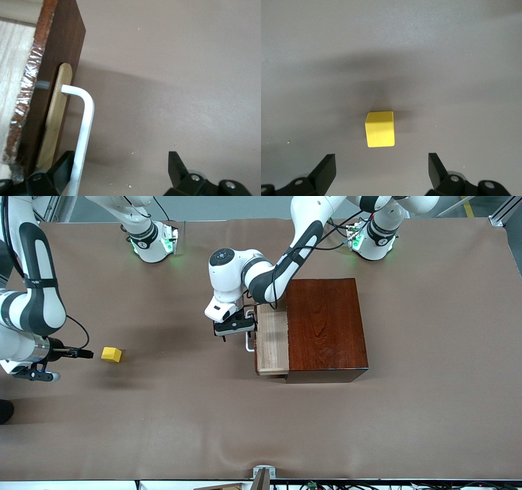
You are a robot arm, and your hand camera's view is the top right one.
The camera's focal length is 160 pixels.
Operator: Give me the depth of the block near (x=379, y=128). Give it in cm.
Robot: 27.8 cm
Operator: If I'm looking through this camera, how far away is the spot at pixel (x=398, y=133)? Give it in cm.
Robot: 33.5 cm
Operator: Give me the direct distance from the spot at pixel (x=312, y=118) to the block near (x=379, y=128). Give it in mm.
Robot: 150 mm
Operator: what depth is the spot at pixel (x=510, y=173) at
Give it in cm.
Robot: 36.9 cm
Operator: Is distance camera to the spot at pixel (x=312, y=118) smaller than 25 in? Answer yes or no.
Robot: yes
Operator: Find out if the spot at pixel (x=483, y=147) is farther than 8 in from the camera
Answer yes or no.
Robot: yes
